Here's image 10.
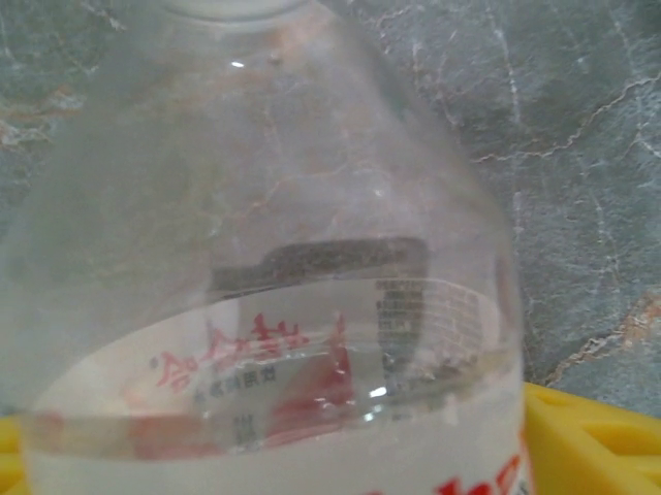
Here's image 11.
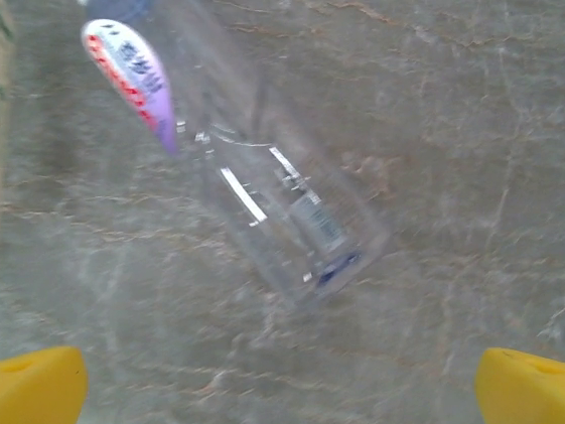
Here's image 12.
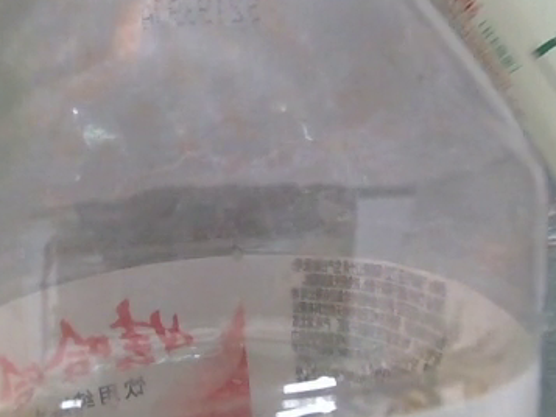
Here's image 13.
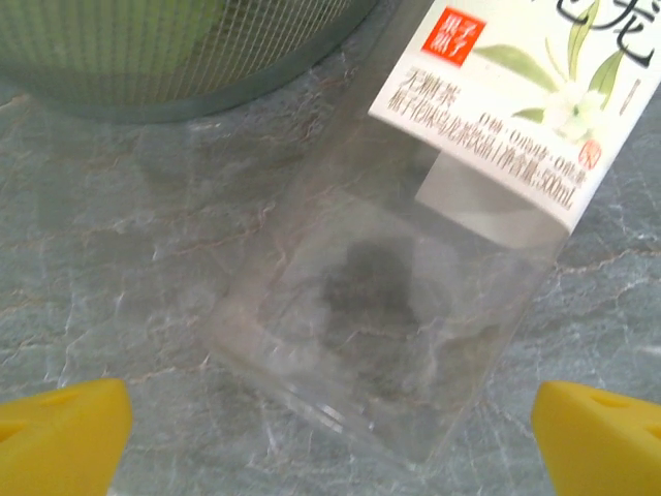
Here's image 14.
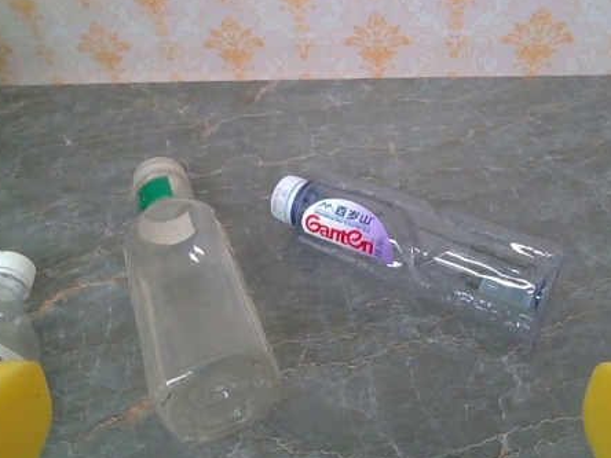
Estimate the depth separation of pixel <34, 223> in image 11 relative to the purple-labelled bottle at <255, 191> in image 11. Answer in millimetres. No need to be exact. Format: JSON {"value_mm": 39}
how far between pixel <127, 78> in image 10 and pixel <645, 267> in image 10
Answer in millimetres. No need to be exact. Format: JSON {"value_mm": 130}
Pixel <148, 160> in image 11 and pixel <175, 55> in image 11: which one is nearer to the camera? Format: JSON {"value": "pixel <175, 55> in image 11"}
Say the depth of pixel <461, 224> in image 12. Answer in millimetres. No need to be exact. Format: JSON {"value_mm": 166}
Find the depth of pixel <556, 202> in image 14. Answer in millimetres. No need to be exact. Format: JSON {"value_mm": 378}
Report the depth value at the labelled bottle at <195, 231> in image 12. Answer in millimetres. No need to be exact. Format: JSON {"value_mm": 155}
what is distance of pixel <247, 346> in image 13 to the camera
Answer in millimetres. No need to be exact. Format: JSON {"value_mm": 146}
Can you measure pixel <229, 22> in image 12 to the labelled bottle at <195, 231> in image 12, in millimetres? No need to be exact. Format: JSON {"value_mm": 57}
